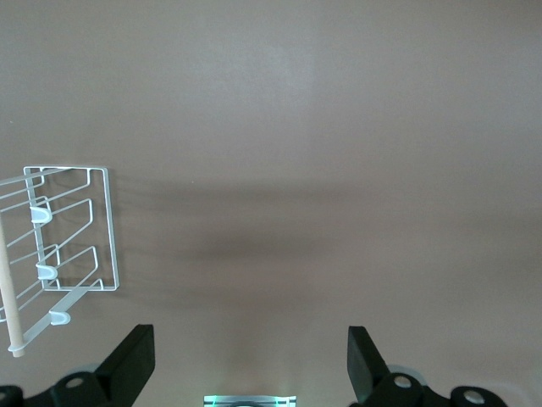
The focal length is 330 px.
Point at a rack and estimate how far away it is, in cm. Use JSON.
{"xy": [78, 269], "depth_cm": 60.6}
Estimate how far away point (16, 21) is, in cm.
49.9
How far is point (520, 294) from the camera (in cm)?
65.0
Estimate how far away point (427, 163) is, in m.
0.576
